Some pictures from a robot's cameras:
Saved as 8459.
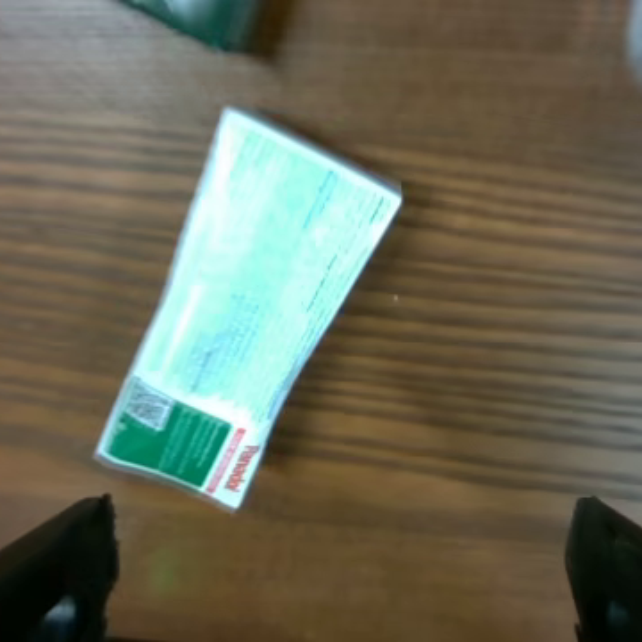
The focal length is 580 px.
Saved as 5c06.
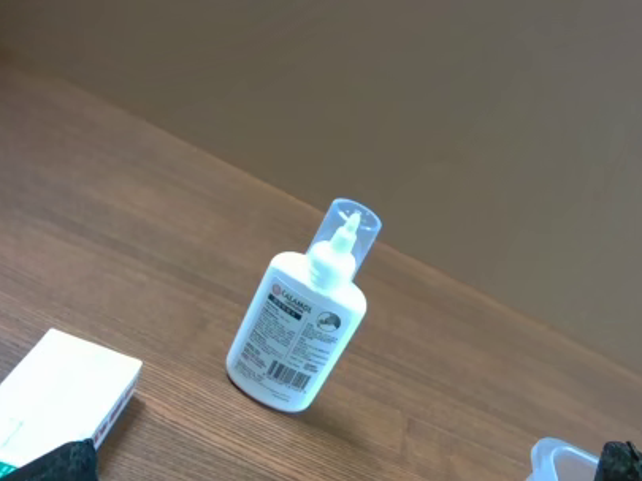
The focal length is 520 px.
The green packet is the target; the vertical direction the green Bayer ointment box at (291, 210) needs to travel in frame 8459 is up.
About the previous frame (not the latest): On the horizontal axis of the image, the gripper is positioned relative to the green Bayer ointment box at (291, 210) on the right.
